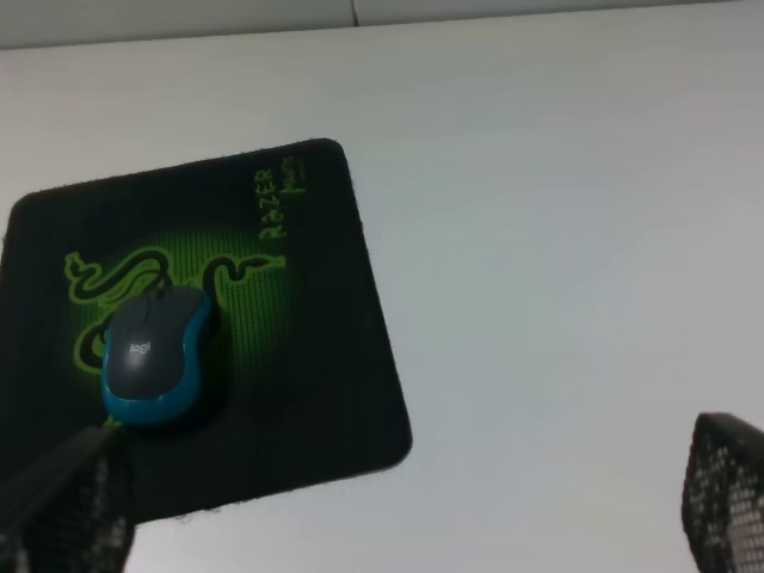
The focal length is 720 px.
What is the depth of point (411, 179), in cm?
51.1
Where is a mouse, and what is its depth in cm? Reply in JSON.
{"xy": [160, 328], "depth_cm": 40.5}
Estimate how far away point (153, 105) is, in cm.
59.3
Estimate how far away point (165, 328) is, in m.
0.405
